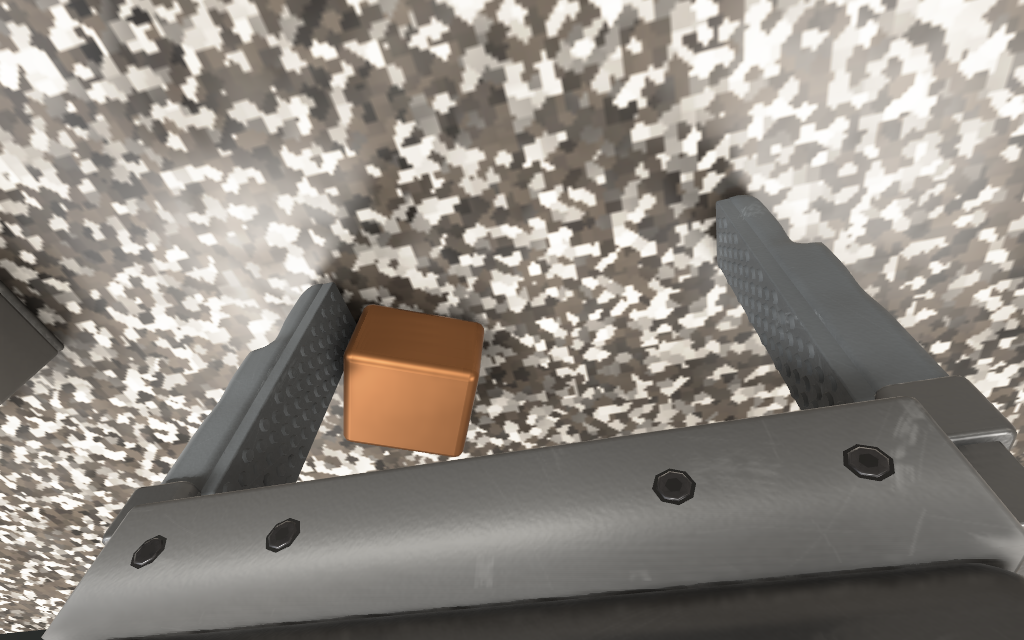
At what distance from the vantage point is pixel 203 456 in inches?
4.14

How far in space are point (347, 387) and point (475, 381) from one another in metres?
0.04

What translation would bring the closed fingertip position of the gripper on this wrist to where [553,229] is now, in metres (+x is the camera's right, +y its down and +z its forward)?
(0.009, -0.011, -0.009)

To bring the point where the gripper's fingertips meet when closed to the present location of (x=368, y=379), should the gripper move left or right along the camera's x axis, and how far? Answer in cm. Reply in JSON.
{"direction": "left", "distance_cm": 4.3}

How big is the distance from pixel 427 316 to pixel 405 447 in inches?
1.63

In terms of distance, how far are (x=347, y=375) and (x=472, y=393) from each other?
0.04m

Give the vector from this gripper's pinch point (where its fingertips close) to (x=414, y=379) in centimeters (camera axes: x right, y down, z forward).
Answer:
(-3.0, 3.1, -0.9)

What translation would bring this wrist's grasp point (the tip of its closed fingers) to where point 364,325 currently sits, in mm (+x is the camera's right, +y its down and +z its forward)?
(-45, 16, -3)

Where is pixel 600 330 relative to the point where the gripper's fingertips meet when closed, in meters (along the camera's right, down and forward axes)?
(0.025, 0.017, 0.012)

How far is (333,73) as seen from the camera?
123 mm

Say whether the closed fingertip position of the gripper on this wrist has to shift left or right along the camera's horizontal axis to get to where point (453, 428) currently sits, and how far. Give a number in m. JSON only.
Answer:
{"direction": "left", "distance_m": 0.020}

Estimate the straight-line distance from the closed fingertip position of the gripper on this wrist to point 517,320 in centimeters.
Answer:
1.8

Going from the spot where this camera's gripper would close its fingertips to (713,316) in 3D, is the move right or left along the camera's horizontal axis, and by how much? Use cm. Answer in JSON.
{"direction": "right", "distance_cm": 5.9}

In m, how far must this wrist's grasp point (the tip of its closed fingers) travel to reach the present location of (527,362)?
0.04

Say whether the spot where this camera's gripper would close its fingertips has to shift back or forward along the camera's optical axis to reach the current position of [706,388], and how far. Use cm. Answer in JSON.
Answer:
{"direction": "forward", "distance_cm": 2.5}

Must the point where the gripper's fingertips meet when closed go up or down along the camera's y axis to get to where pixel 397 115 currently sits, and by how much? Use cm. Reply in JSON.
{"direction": "up", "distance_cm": 3.6}

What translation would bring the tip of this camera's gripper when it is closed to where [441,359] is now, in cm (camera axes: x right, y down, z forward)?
(-2.2, 2.5, -0.8)

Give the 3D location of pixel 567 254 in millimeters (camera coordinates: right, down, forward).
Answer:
(16, -19, 150)

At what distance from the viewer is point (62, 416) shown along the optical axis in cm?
19.8

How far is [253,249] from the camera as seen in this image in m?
0.15
